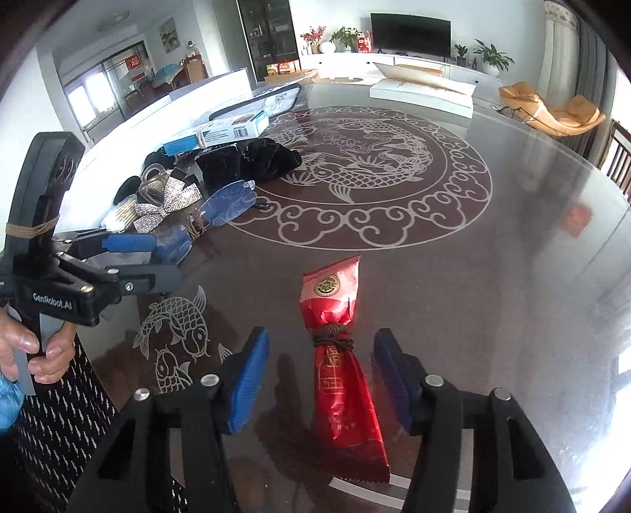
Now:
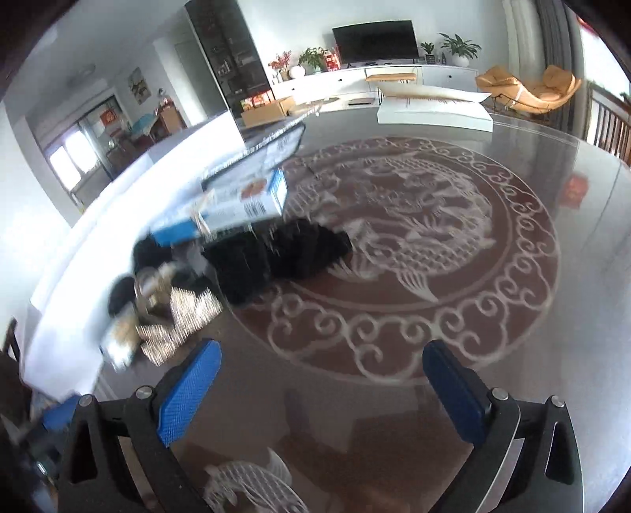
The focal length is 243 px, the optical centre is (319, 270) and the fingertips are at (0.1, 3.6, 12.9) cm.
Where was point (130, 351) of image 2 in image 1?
[124, 224]
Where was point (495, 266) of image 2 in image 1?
[414, 193]
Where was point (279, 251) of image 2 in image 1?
[249, 158]
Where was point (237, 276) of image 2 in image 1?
[215, 168]
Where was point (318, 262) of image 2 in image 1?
[273, 168]
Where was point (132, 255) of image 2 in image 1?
[143, 164]
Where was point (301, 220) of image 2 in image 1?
[268, 140]
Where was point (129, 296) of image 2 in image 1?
[134, 190]
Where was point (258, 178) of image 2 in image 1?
[250, 114]
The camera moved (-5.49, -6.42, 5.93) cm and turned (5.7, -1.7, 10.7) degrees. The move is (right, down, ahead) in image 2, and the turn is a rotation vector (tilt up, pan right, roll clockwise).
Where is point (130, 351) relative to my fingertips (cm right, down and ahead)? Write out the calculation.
In image 1: (124, 224)
Lens distortion: too large to triangulate
Depth by eye ≈ 17.8 cm
Right of the camera ≈ -18.9 cm
Down from the camera ≈ 8.0 cm
From the fingertips = (right, down, depth) − fingertips = (-18.9, 8.0, 17.8) − (0.1, 3.6, 12.9) = (-19.0, 4.4, 4.9) cm
Between the fingers? no
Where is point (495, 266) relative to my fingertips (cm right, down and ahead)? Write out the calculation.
In image 1: (414, 193)
Lens distortion: too large to triangulate
Depth by eye ≈ 15.3 cm
Right of the camera ≈ 13.7 cm
Down from the camera ≈ -0.4 cm
From the fingertips = (right, down, depth) − fingertips = (13.7, -0.4, 15.3) − (0.1, 3.6, 12.9) = (13.6, -4.0, 2.4) cm
Between the fingers? no
